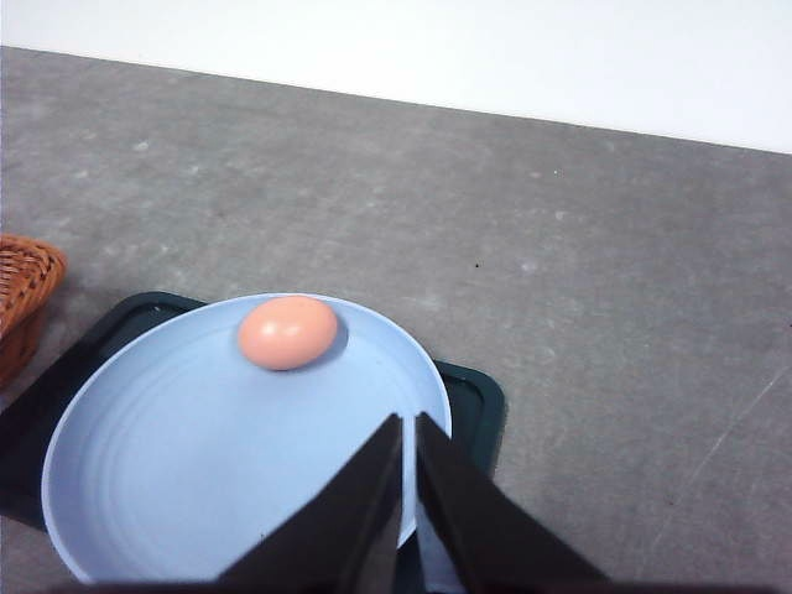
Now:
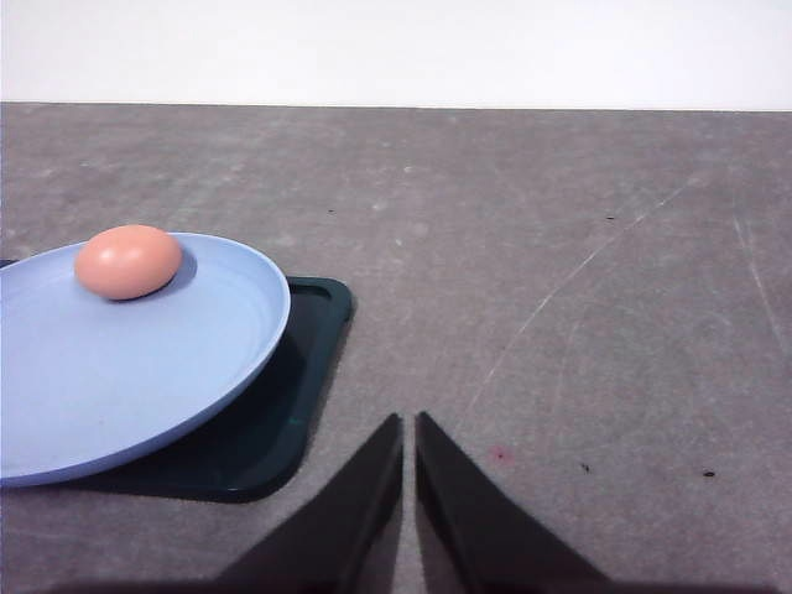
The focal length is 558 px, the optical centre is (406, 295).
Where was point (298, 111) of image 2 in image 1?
[441, 115]
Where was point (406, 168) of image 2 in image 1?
[558, 214]
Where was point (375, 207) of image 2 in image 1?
[525, 267]
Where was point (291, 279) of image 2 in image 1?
[441, 366]
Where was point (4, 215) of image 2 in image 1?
[155, 224]
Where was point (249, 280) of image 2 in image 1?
[402, 368]
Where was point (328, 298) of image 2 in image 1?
[480, 400]
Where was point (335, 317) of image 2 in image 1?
[488, 427]
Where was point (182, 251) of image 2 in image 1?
[336, 323]
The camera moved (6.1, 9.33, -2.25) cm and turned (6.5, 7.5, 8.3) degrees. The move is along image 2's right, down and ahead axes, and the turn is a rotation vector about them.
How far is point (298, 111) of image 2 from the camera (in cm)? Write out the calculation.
Match in image 1: (441, 115)
Lens distortion: small
Corrected for the turn = (441, 115) rotated by (-6.5, -7.5, -8.3) degrees = (347, 184)
Parallax in y = 184 - 111 = 73 px
Pixels from centre = 184 - 295 = -111 px
Depth = (focal length × move down - pixels from centre × move ahead) / parallax = (558 × 9.33 - (-111) × (-2.25)) / 73 = (5206.14 - 249.75) / 73 = 4956.39 / 73 = 67.9 cm
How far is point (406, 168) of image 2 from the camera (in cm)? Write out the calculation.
Match in image 1: (558, 214)
Lens distortion: small
Corrected for the turn = (558, 214) rotated by (-6.5, -7.5, -8.3) degrees = (473, 264)
Parallax in y = 264 - 168 = 96 px
Pixels from centre = 264 - 295 = -31 px
Depth = (focal length × move down - pixels from centre × move ahead) / parallax = (558 × 9.33 - (-31) × (-2.25)) / 96 = (5206.14 - 69.75) / 96 = 5136.39 / 96 = 53.5 cm
